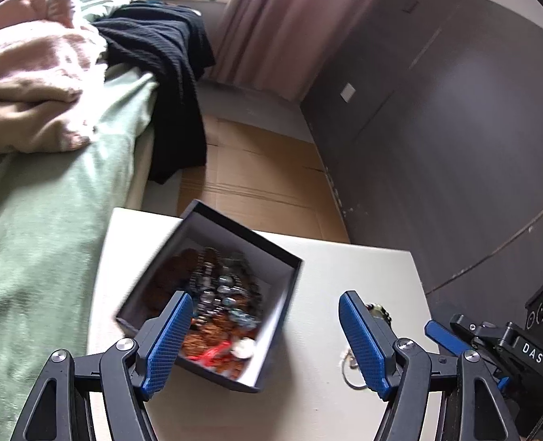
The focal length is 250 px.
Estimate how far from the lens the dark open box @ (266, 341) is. 6.6 in
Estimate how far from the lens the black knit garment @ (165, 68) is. 17.0 in
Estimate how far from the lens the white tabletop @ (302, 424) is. 6.8 in
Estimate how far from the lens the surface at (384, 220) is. 34.0 in
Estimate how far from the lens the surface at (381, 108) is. 36.3 in
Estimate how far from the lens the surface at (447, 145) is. 24.9 in
